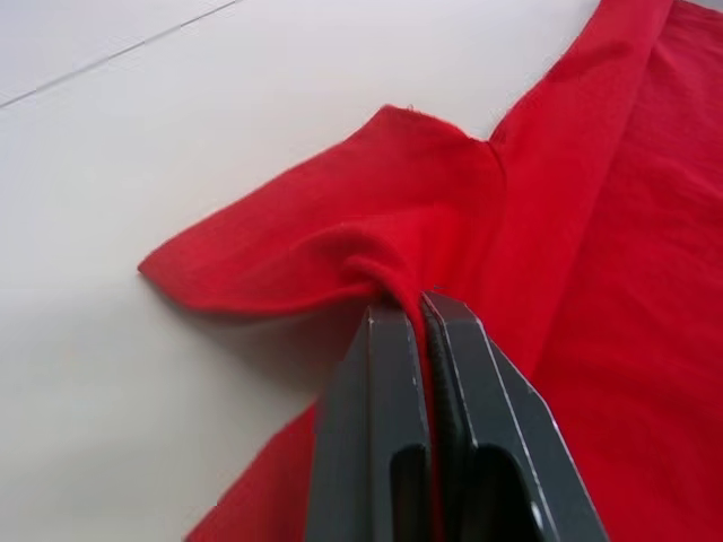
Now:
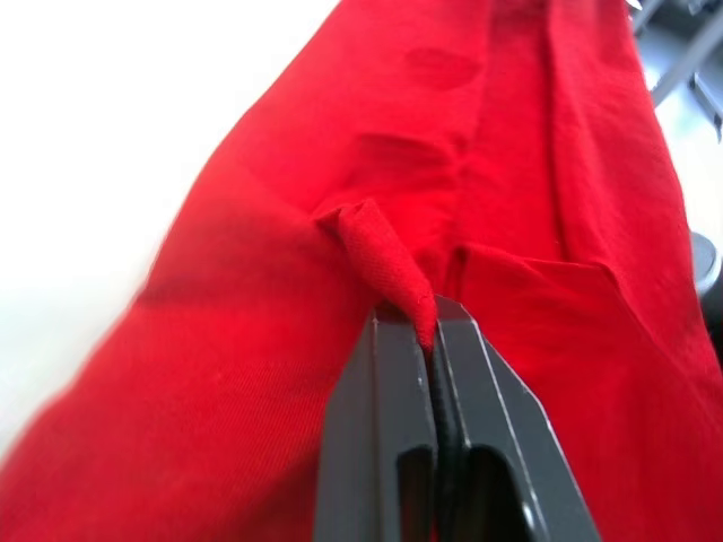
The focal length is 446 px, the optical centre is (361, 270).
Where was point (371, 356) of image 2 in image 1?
on the gripper
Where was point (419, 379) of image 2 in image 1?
on the gripper
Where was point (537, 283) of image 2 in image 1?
out of view
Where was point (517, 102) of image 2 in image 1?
out of view
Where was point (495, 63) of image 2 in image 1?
out of view
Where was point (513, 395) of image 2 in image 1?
on the gripper
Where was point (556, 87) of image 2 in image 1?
out of view
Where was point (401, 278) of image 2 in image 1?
moved
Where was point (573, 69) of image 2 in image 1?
out of view
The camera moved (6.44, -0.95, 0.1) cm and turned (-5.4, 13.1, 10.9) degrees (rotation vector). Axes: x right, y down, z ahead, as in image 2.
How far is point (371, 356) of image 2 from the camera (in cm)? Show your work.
Same point in image 1: it moves with the camera, so can't triangulate
Estimated depth ≈ 6.7 cm
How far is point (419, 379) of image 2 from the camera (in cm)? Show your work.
Same point in image 1: it moves with the camera, so can't triangulate
Estimated depth ≈ 6.5 cm
